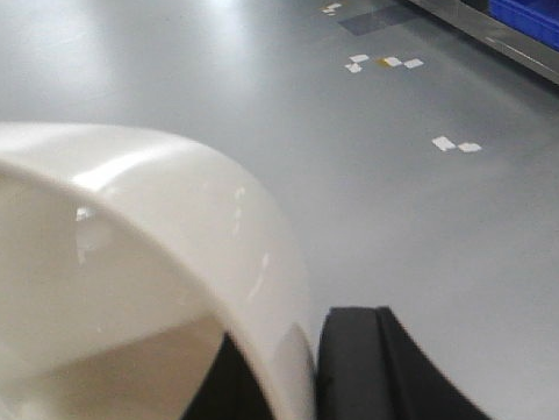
the spot at x=393, y=116 depth from viewpoint (meters) ... 1.84
the spot at x=50, y=260 depth from viewpoint (meters) ... 0.18
the spot at x=219, y=57 depth from viewpoint (meters) ... 2.28
the spot at x=477, y=169 depth from viewpoint (meters) ... 1.60
the spot at x=93, y=278 depth from viewpoint (meters) ... 0.18
the spot at x=324, y=128 depth from viewpoint (meters) ... 1.84
measured distance the spot at x=93, y=278 to the spot at x=324, y=128 (meters) ... 1.70
distance camera to the spot at x=452, y=282 (meters) ... 1.33
